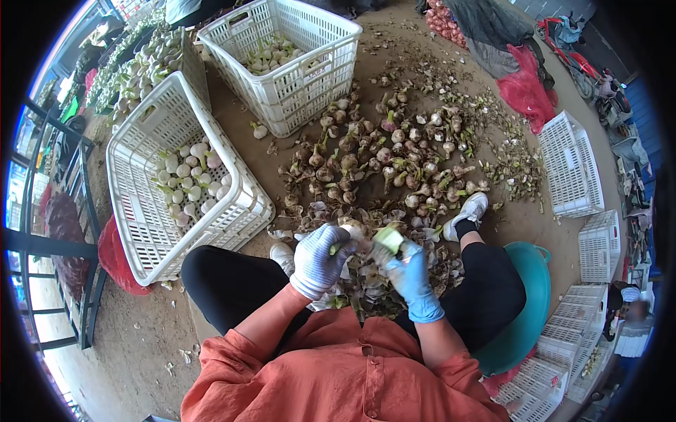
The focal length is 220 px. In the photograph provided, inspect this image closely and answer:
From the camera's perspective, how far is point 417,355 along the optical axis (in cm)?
34.7

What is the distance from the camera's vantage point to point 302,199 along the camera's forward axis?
79.3cm

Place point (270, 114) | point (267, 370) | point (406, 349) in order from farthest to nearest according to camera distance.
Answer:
1. point (270, 114)
2. point (406, 349)
3. point (267, 370)

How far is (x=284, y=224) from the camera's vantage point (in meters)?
0.768

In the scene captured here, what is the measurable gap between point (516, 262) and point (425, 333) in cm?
41.8

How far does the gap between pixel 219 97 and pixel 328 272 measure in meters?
1.054

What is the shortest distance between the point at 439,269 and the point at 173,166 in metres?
1.168

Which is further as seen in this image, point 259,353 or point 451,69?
point 451,69

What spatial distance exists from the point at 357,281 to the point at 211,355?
478 mm

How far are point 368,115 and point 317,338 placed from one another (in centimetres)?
83.4

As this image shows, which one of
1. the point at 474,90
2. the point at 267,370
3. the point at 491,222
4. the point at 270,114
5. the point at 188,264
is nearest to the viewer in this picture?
the point at 267,370

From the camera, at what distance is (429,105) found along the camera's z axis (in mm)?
880

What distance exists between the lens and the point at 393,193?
800mm

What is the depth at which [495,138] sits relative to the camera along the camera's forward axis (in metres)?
0.869

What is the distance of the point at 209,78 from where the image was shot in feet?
2.817

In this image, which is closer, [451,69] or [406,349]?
[406,349]

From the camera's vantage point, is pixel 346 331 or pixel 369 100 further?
pixel 369 100

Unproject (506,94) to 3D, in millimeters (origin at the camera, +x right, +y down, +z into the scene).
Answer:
(1063, -784, 887)

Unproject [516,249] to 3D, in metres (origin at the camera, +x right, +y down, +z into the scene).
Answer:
(0.615, 0.107, 0.558)

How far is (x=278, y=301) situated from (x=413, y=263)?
221 millimetres

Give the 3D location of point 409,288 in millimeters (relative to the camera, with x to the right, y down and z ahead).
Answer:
(111, 110, 316)

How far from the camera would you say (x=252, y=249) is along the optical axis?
0.753 m

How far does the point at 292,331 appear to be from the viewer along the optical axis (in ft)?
1.268
